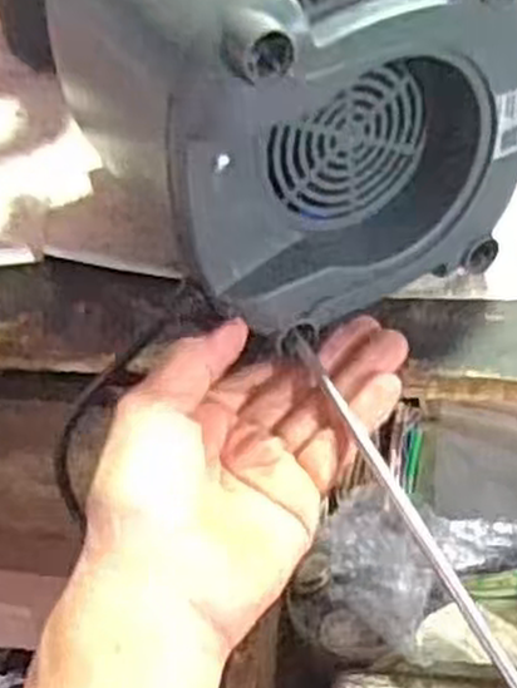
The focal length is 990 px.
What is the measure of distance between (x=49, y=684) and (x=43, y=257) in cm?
23.6

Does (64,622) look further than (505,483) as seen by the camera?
No

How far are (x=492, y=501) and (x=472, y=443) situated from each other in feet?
0.124

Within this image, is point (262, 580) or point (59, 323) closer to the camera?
point (262, 580)

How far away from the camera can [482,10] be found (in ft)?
1.254

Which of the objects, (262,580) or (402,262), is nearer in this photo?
(262,580)

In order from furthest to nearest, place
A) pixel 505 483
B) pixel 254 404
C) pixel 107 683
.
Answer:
pixel 505 483 → pixel 254 404 → pixel 107 683

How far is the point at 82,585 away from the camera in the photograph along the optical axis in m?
0.344

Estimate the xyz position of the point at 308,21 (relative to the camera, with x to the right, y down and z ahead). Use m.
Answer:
(0.018, -0.111, 0.356)

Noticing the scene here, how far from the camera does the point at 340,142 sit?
1.398 feet

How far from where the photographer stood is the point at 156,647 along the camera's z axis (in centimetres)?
33.6

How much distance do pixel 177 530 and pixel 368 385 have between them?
0.106m

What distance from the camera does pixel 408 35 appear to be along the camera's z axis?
0.375 m

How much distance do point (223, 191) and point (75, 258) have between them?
0.138 m

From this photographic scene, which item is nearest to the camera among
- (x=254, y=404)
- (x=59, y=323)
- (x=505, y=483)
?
(x=254, y=404)

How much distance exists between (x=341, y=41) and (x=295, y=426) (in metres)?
0.152

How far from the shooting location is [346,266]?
429 millimetres

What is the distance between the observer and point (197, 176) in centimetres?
37.9

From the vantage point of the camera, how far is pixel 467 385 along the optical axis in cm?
44.6

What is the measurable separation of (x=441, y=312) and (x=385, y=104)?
0.341ft

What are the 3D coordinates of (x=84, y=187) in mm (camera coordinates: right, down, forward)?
(-91, -82, 551)

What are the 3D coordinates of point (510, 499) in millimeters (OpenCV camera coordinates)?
(143, 89, 549)

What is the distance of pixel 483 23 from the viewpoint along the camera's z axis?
15.22 inches
